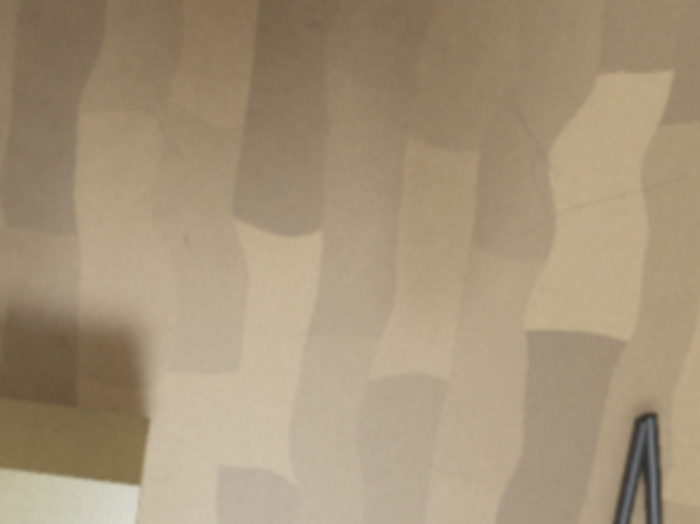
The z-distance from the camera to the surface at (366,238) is 0.23 meters.
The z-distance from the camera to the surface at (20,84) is 0.22 meters.
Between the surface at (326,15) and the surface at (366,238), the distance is 0.04 meters.
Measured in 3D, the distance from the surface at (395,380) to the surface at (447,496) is 0.03 meters.
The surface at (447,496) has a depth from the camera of 0.25 meters.
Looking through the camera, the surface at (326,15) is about 0.22 meters away.
